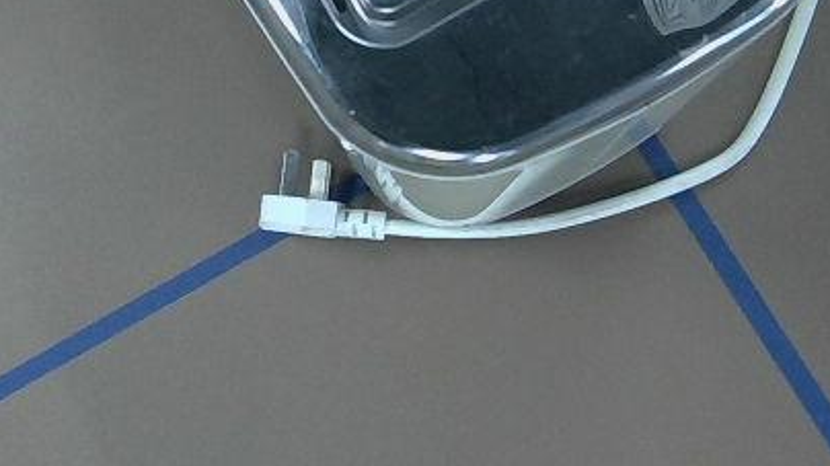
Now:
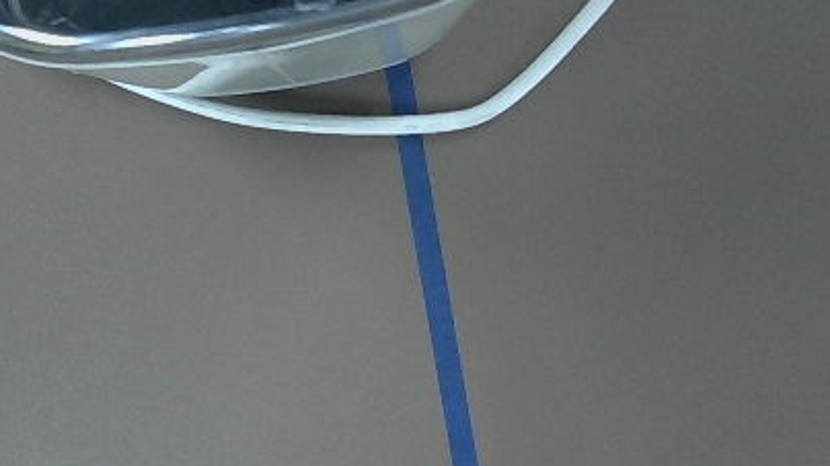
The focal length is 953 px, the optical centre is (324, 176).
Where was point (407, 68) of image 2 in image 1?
[656, 140]
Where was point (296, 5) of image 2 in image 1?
[679, 52]
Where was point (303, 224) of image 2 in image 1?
[619, 302]
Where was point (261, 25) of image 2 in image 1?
[657, 76]
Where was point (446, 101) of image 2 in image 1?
[701, 153]
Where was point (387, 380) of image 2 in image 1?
[752, 417]
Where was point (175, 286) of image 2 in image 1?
[527, 396]
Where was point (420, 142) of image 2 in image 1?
[693, 196]
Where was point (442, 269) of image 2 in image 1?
[760, 298]
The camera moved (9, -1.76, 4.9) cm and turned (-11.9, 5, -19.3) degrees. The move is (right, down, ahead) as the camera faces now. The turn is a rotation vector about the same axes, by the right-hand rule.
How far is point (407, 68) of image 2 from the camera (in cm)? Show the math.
In image 1: (656, 140)
Lens distortion: small
Without the rotation = (656, 140) rotated by (11.9, -5, 19.3) degrees = (598, 43)
Parallax in x = 598 − 407 = 191 px
Pixels from centre = 598 − 324 = 274 px
Depth = (focal length × move right − pixels from centre × move ahead) / parallax = (953 × 9 − 274 × 4.9) / 191 = (8577 − 1342.6) / 191 = 7234.4 / 191 = 37.9 cm
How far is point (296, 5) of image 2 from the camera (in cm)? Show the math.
In image 1: (679, 52)
Lens distortion: small
Without the rotation = (679, 52) rotated by (11.9, -5, 19.3) degrees = (653, -33)
Parallax in x = 653 − 296 = 357 px
Pixels from centre = 653 − 324 = 329 px
Depth = (focal length × move right − pixels from centre × move ahead) / parallax = (953 × 9 − 329 × 4.9) / 357 = (8577 − 1612.1) / 357 = 6964.9 / 357 = 19.5 cm
